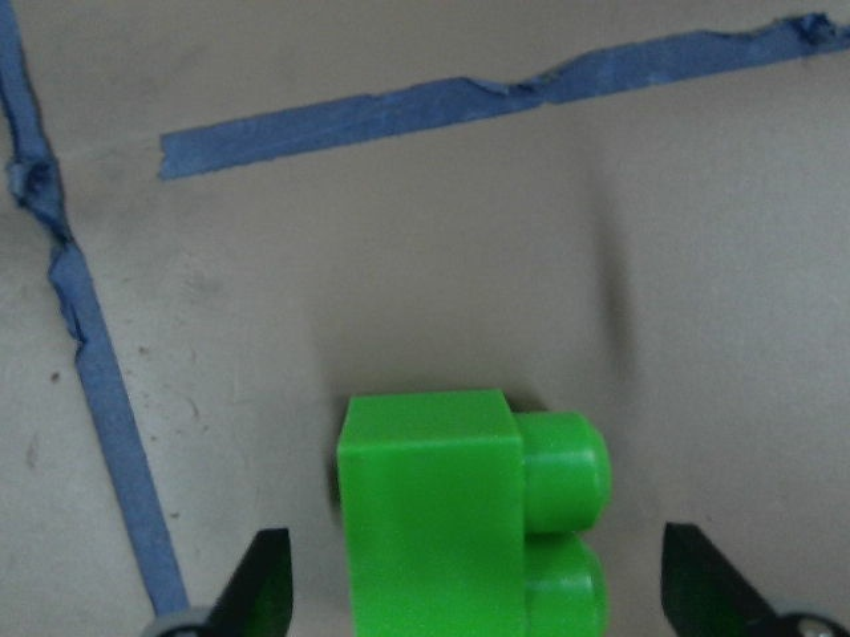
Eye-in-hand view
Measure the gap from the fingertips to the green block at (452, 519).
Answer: 0.037 metres
